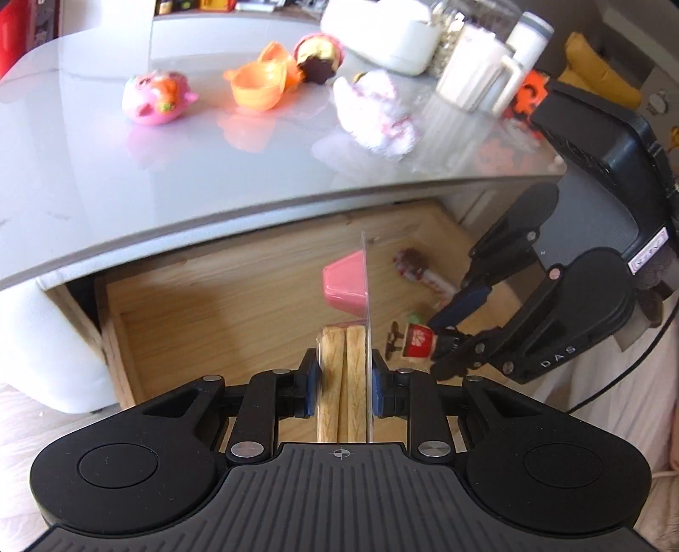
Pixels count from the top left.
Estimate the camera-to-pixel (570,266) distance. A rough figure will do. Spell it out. one hundred forty-two millimetres
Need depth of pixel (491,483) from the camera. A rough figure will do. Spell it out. forty-six millimetres
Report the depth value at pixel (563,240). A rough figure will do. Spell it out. one hundred fifty millimetres
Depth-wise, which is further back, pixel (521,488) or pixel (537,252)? pixel (537,252)
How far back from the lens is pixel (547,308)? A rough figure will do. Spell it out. one hundred fifty-three millimetres
